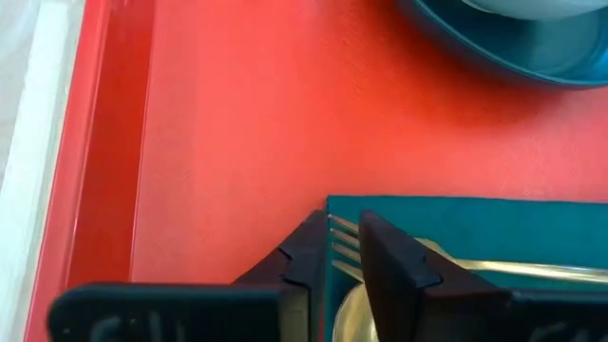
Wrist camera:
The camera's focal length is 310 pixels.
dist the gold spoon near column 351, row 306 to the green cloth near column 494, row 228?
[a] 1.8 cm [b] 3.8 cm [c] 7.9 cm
c

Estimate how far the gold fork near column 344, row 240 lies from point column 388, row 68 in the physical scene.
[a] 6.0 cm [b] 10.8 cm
b

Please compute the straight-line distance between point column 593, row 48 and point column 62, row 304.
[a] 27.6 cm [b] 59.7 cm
a

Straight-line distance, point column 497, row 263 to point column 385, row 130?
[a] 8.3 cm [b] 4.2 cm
a

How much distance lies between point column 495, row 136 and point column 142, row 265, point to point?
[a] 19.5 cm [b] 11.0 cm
a

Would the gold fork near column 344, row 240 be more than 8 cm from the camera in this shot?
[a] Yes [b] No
a

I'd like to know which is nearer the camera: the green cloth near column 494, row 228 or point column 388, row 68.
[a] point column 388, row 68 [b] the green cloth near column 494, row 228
b

